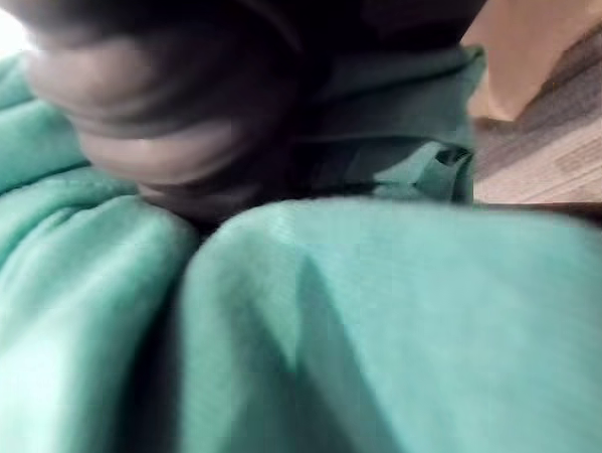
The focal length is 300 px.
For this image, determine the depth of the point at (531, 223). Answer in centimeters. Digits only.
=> 4.3
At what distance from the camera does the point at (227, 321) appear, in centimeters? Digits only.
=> 4.3
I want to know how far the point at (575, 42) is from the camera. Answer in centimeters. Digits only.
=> 45.1
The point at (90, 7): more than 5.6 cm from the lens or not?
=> No.
